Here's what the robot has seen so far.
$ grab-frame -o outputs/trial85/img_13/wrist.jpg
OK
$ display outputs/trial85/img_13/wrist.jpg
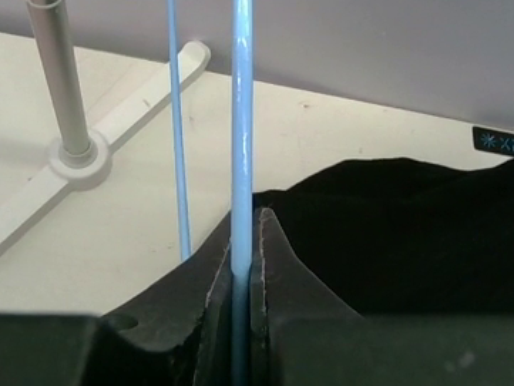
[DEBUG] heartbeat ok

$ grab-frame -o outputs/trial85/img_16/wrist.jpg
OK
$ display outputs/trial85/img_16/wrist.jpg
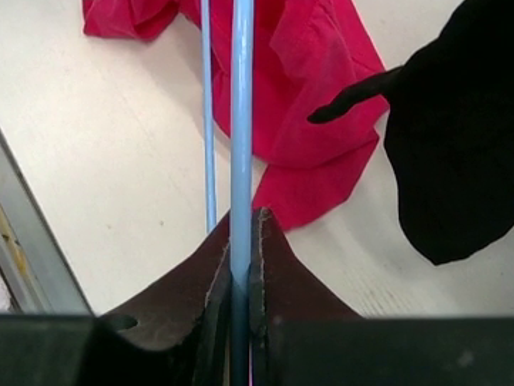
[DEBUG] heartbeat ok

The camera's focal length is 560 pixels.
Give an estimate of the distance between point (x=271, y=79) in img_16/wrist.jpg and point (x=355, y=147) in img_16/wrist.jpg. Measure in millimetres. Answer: About 77 millimeters.
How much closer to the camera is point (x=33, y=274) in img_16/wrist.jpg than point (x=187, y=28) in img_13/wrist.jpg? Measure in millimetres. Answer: 203 millimeters.
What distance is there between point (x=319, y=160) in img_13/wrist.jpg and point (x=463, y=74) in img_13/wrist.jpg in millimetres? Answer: About 189 millimeters.
